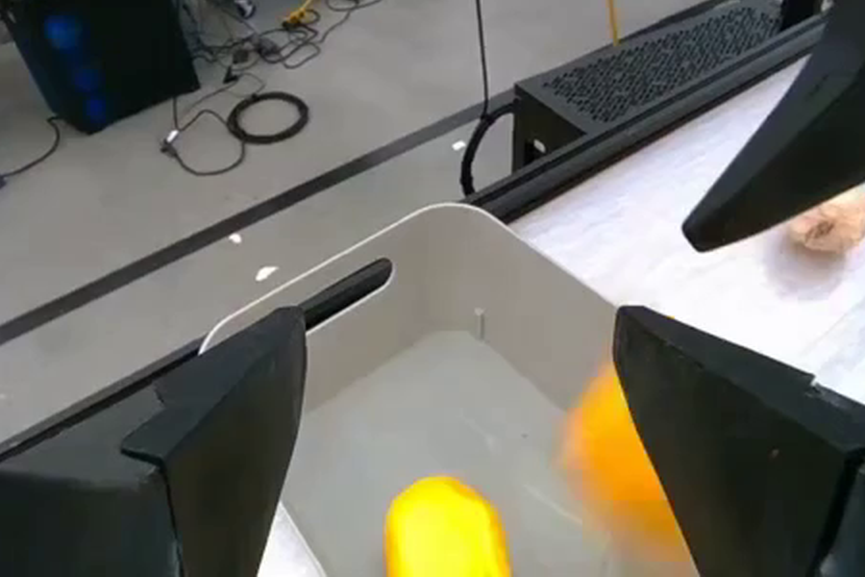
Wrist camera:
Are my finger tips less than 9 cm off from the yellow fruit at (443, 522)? No
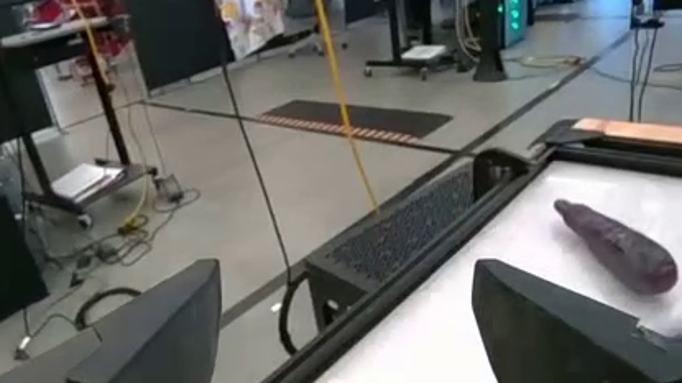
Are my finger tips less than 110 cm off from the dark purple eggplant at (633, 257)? Yes
